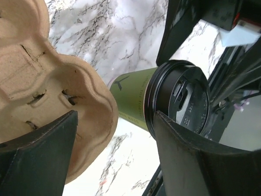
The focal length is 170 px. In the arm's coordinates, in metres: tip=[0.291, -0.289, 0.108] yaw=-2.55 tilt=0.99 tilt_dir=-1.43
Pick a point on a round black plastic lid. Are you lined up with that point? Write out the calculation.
Round black plastic lid: pixel (180, 97)
Spot straight below the gripper: (94, 109)
Gap right in the picture ~ 0.054 m
Gap up in the picture ~ 0.014 m
Picture right, in the arm's axes = (cos(yaw), sin(yaw)) = (cos(-2.55), sin(-2.55)) = (-0.830, -0.558)
Picture up, in the arm's axes = (-sin(yaw), cos(yaw)) = (0.558, -0.830)
Move = gap right * picture right + gap up * picture up = 0.054 * (-0.830, -0.558) + 0.014 * (0.558, -0.830) = (-0.037, -0.042) m
New position = tip + move = (0.291, -0.289) + (-0.037, -0.042) = (0.254, -0.331) m
Length of the move = sqrt((-0.037)**2 + (-0.042)**2) = 0.056 m
Lined up (within 0.02 m)? 0.056 >= 0.02, so no
